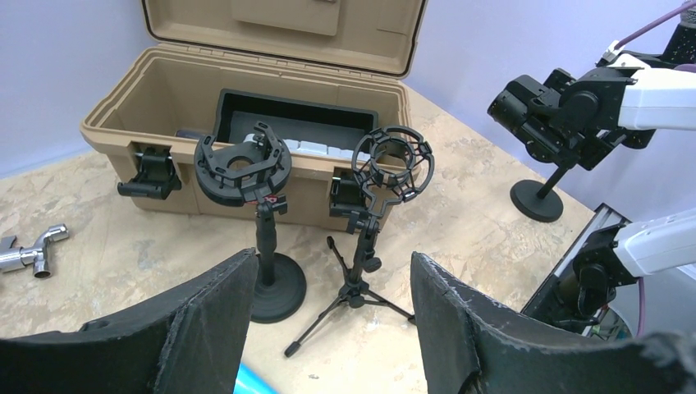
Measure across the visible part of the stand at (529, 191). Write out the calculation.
True span ≈ 10.5 cm
Edges: (511, 189), (558, 195)
Span in pixels = √((558 − 511)² + (195 − 189)²) = 47 px
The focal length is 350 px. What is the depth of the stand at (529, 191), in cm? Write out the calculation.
Distance from the camera = focal length × true span ÷ span in pixels = 350 × 10.5 ÷ 47 = 78.2 cm
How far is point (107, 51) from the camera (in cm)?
58.2
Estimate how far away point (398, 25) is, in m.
0.60
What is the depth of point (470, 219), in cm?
68.2
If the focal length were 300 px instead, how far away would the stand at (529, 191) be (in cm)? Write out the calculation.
Distance from the camera = focal length × true span ÷ span in pixels = 300 × 10.5 ÷ 47 = 67.0 cm
